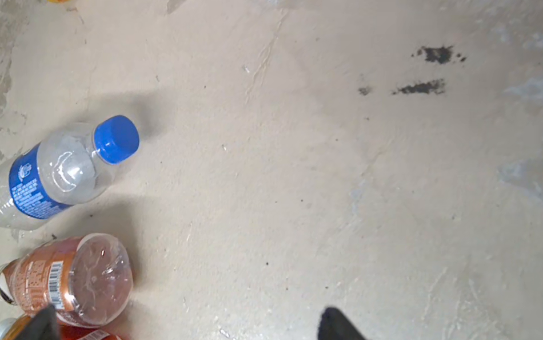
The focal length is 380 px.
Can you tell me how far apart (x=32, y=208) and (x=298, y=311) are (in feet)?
0.688

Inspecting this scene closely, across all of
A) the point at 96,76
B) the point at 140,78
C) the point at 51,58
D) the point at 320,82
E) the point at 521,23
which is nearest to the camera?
the point at 521,23

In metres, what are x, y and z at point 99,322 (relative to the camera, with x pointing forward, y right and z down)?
(0.255, -0.117, 0.096)

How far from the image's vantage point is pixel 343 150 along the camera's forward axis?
24.0cm

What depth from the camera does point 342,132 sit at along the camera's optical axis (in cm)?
24.1

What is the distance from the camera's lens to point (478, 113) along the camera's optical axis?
0.217 m

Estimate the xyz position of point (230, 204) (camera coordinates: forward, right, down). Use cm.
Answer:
(26.8, -3.0, 2.1)

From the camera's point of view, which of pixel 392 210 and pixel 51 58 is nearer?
pixel 392 210

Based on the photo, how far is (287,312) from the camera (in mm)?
253

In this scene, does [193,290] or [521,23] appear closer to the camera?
[521,23]

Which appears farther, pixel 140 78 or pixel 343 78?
pixel 140 78

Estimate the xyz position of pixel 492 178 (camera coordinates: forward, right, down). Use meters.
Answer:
(0.215, 0.102, 0.002)

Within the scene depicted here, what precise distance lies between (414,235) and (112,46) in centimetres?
26.3

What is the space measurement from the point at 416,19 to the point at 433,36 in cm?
1.3

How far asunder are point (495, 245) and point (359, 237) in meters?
0.060

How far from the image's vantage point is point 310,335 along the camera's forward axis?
24.8 centimetres

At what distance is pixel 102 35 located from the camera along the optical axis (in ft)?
1.038

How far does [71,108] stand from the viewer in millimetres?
331

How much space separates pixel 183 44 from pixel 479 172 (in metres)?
0.199

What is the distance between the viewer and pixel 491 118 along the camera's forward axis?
215 mm

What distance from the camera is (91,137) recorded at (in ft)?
0.849

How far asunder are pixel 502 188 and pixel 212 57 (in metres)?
0.180

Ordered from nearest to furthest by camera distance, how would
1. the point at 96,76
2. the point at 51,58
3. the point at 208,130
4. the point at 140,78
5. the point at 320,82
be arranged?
the point at 320,82
the point at 208,130
the point at 140,78
the point at 96,76
the point at 51,58
